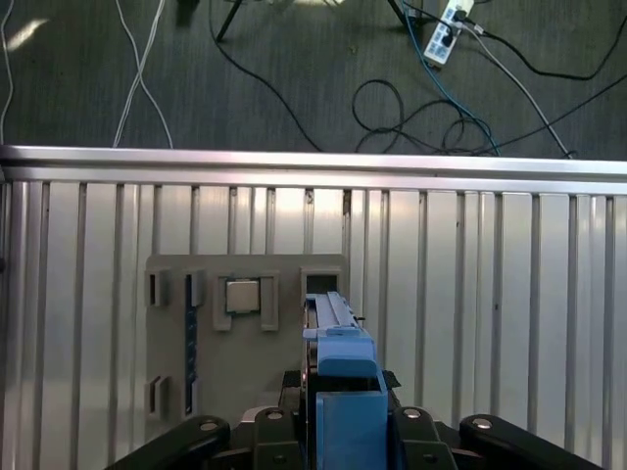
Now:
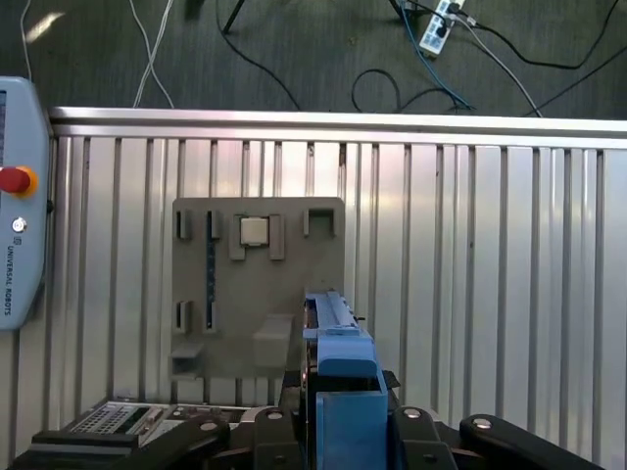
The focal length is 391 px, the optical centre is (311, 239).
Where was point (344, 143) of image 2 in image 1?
[348, 189]
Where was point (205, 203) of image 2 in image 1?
[184, 261]
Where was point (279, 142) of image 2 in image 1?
[272, 188]
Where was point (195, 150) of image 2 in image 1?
[173, 197]
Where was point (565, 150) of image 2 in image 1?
[607, 197]
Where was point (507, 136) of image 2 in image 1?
[538, 181]
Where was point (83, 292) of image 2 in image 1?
[42, 364]
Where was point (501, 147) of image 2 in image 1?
[532, 194]
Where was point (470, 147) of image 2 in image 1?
[496, 194]
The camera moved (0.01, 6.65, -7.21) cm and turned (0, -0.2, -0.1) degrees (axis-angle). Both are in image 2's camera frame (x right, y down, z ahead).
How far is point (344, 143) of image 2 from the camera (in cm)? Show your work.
In image 1: (348, 189)
Lens distortion: small
Without the rotation = (348, 189) rotated by (0, 0.2, 0.1) degrees = (349, 189)
Parallax in y = 189 - 143 = 46 px
Pixels from centre = 189 - 239 = -50 px
Depth = (focal length × move down - pixels from centre × move ahead) / parallax = (391 × 6.65 - (-50) × (-7.21)) / 46 = (2600.15 - 360.5) / 46 = 2239.65 / 46 = 48.7 cm
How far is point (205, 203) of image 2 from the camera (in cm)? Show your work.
In image 1: (184, 261)
Lens distortion: small
Without the rotation = (184, 261) rotated by (0, 0.2, 0.1) degrees = (185, 261)
Parallax in y = 261 - 203 = 58 px
Pixels from centre = 261 - 239 = 22 px
Depth = (focal length × move down - pixels from centre × move ahead) / parallax = (391 × 6.65 - 22 × (-7.21)) / 58 = (2600.15 - (-158.62)) / 58 = 2758.77 / 58 = 47.6 cm
